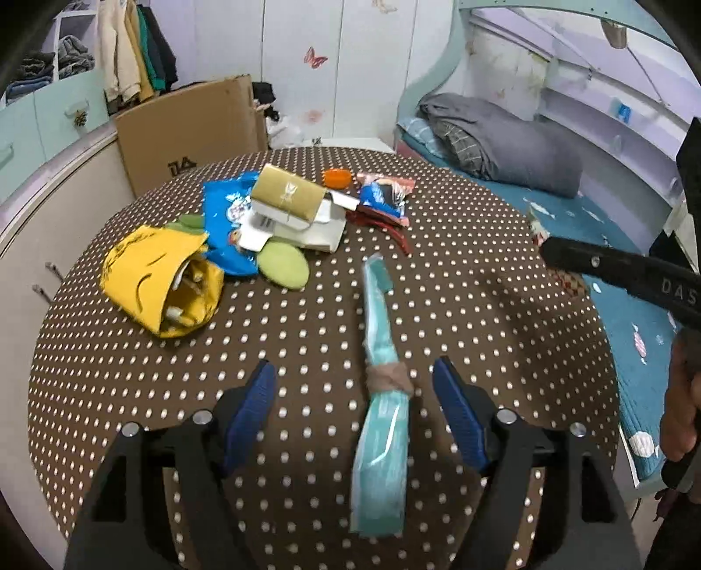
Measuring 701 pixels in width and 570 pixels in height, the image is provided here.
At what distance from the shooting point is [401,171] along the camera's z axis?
32.7 cm

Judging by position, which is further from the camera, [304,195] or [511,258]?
[511,258]

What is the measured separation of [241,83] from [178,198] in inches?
24.62

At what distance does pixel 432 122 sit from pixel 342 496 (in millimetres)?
1539

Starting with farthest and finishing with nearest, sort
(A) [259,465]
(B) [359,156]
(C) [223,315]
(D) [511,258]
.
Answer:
1. (B) [359,156]
2. (D) [511,258]
3. (C) [223,315]
4. (A) [259,465]

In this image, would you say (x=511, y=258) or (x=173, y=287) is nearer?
(x=173, y=287)

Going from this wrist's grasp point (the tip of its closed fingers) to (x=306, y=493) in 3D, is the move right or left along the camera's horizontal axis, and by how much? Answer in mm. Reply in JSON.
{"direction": "left", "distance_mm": 21}

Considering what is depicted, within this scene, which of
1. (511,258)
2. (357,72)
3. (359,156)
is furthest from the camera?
(357,72)

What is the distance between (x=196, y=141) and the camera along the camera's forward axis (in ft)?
2.08

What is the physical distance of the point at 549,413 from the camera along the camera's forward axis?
0.12m

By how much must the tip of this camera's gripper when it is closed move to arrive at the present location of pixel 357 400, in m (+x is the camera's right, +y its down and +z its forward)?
(0.003, 0.021, 0.002)

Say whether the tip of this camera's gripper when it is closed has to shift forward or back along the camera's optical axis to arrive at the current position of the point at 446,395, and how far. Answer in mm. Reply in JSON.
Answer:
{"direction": "back", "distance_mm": 34}

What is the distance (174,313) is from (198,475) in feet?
0.34

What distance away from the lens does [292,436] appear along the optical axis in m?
0.12

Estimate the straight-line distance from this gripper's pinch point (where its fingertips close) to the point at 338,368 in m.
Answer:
0.02

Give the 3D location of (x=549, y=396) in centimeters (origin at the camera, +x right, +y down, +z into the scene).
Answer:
(12.8, 6.7, 13.2)

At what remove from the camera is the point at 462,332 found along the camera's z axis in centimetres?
16.4

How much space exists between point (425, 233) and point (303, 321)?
0.14 meters

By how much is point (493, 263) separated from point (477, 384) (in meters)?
0.12

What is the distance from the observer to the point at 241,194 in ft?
0.66

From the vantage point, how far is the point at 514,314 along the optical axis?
0.17m

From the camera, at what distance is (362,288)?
7.26 inches

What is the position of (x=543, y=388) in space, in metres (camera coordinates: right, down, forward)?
(0.125, 0.062, 0.136)

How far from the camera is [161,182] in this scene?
2.237 ft

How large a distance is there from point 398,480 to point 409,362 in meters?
0.07

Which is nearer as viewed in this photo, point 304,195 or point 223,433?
point 223,433

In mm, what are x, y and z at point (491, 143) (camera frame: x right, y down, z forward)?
(602, -647, 917)
